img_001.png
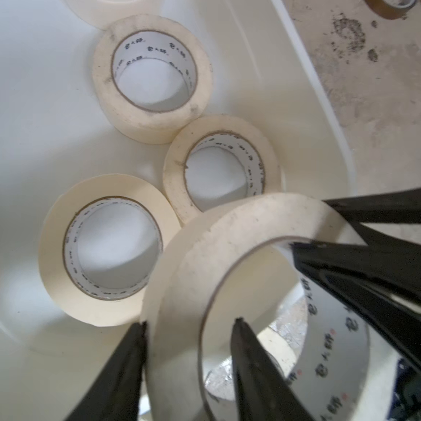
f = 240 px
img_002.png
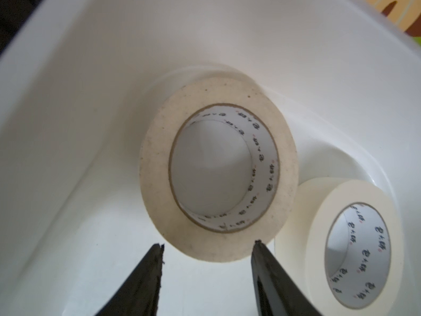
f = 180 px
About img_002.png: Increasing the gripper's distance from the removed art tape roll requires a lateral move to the left.
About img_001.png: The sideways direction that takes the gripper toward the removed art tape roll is left.
